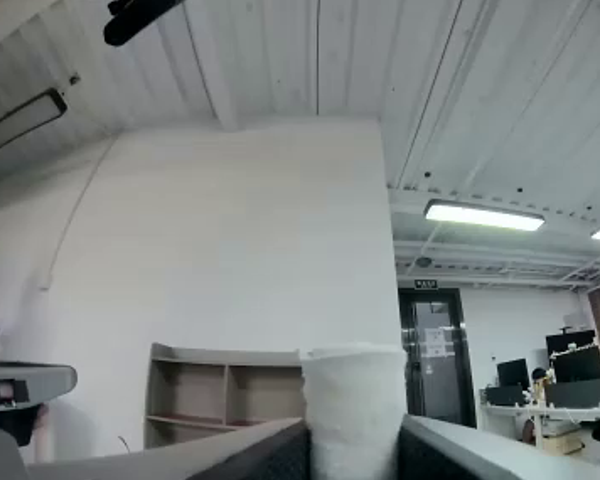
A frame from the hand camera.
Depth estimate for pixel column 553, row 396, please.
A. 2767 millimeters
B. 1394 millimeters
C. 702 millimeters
B. 1394 millimeters
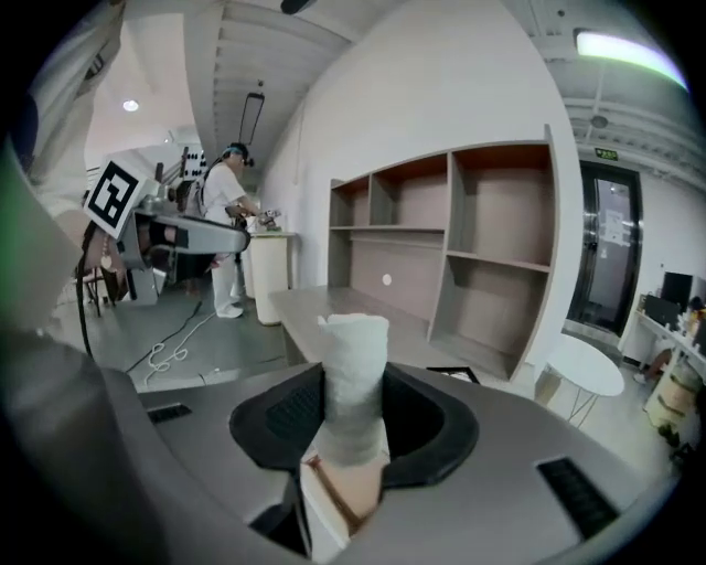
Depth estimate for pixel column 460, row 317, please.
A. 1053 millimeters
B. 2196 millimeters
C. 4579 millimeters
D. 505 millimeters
D. 505 millimeters
